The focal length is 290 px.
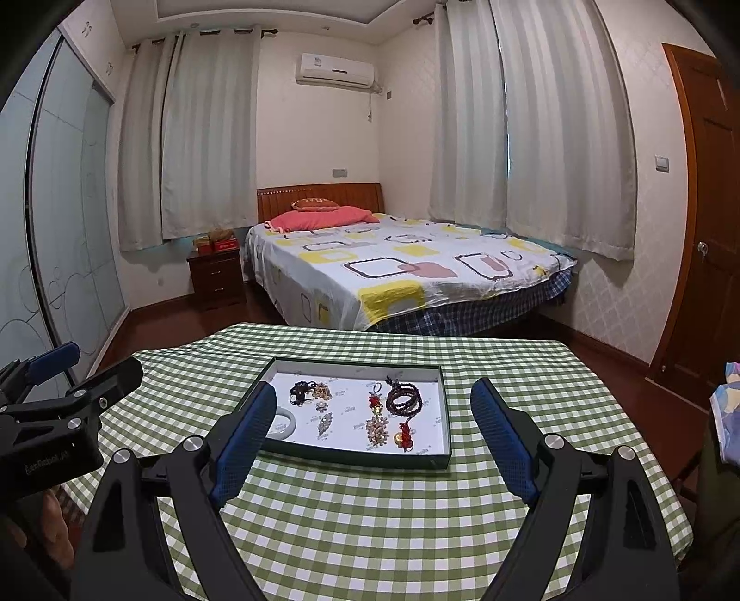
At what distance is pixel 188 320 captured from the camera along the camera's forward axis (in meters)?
1.947

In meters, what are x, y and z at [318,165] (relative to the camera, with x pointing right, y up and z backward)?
(-0.568, 1.488, -2.614)

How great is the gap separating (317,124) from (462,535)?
3.181m

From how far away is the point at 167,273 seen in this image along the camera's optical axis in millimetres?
2109

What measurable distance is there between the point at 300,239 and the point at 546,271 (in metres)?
1.439

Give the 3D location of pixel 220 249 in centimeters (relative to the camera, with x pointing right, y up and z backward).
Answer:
(-126.0, 50.0, -206.4)

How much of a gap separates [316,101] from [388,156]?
1.005 m

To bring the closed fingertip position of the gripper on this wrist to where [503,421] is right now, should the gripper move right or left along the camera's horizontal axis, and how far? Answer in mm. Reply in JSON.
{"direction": "right", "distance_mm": 44}

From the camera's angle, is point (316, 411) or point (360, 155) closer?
point (316, 411)

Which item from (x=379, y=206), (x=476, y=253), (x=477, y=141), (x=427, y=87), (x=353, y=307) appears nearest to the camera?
(x=353, y=307)

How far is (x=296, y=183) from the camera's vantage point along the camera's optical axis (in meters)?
2.564

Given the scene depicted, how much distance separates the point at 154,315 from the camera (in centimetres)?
204.1

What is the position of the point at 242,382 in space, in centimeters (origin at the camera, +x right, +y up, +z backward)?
(-26.5, -14.7, -51.8)

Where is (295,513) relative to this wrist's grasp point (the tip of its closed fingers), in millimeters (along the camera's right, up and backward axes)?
(-97, -212, -142)

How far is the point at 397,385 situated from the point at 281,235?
5.807 feet

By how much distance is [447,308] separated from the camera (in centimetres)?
92.3

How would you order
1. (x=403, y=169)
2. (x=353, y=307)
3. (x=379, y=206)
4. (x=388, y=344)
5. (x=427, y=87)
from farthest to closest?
(x=379, y=206), (x=403, y=169), (x=427, y=87), (x=353, y=307), (x=388, y=344)

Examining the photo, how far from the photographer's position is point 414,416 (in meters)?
0.436

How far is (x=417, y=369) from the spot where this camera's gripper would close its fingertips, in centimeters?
39.9

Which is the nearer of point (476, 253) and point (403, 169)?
point (476, 253)

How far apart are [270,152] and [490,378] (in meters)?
2.734

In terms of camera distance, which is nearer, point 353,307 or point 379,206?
point 353,307

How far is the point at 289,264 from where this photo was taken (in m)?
1.291

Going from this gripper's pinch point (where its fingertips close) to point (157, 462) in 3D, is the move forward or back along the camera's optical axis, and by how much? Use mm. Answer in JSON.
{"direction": "back", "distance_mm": 70}

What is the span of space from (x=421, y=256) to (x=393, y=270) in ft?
0.945

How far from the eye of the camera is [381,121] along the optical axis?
270.2 cm

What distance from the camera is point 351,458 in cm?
33.9
